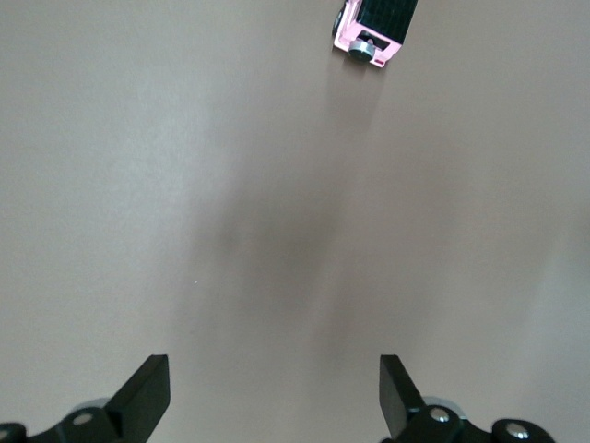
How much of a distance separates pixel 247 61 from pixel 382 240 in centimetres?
19.5

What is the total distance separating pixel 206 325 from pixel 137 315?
5.6 centimetres

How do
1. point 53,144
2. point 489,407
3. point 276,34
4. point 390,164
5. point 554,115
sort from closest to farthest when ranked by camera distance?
1. point 53,144
2. point 276,34
3. point 390,164
4. point 554,115
5. point 489,407

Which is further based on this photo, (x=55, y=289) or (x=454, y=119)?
(x=454, y=119)

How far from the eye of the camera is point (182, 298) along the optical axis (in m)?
0.30

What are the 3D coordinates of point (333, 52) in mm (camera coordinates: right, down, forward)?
(30, -146, 301)

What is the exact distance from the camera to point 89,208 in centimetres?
27.7

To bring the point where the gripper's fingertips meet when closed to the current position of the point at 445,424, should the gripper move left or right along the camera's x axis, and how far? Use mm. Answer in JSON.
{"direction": "right", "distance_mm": 52}

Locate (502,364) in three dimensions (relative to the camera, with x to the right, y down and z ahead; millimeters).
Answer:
(222, 150, 383)

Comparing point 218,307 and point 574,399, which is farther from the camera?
point 574,399

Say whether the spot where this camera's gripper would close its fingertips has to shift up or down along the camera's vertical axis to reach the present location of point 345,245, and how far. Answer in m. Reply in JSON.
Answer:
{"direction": "up", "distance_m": 0.044}

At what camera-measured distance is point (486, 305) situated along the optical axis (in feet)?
1.21

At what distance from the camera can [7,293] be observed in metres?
0.27

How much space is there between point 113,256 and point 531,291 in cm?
41.0

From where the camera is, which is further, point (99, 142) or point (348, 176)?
point (348, 176)

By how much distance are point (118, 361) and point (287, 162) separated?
219 mm

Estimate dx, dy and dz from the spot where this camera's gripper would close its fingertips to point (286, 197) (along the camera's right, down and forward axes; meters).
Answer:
(0.000, -0.087, 0.145)

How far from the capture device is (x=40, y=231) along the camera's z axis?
27.1 centimetres

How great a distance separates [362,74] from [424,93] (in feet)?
0.20

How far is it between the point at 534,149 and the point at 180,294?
0.36 m

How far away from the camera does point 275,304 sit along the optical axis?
0.32 m

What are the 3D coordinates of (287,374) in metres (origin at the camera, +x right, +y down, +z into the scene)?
(-0.010, 0.138, 0.332)

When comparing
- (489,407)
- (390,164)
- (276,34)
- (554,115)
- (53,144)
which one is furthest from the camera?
(489,407)

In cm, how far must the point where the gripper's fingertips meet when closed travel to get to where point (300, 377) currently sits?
19.0

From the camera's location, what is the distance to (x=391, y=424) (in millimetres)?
130

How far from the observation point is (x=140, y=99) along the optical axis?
0.900 ft

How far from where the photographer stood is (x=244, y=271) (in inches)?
12.21
